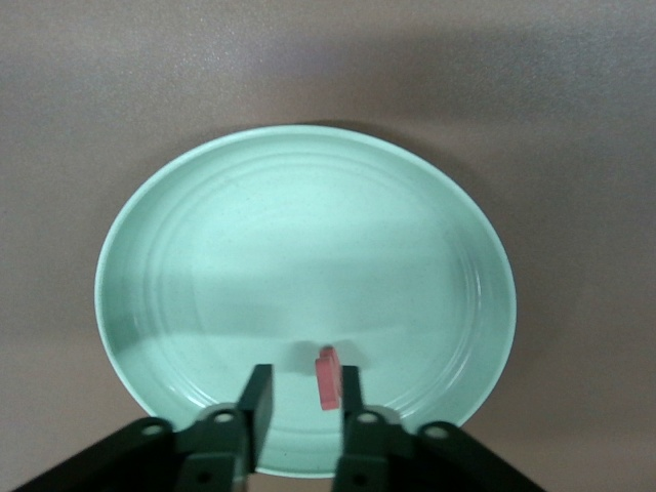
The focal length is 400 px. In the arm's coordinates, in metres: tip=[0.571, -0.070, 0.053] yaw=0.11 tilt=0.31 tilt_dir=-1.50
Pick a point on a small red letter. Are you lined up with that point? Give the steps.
Small red letter: pixel (328, 377)
Spot straight below the gripper: (312, 326)
Error right in the picture ~ 0.008 m
Error up in the picture ~ -0.016 m
Picture right, in the arm's axes = (cos(yaw), sin(yaw)) = (cos(0.11), sin(0.11)) = (0.994, 0.110)
Picture up, in the arm's axes = (-sin(yaw), cos(yaw)) = (-0.110, 0.994)
Move = error right * picture right + error up * picture up = 0.008 * (0.994, 0.110) + (-0.016) * (-0.110, 0.994) = (0.010, -0.015) m
Goal = tip + move = (0.571, -0.070) + (0.010, -0.015) = (0.581, -0.085) m
Length of the move = sqrt(0.010**2 + (-0.015)**2) = 0.018 m
Lined up (within 0.02 m)? 0.018 < 0.02, so yes
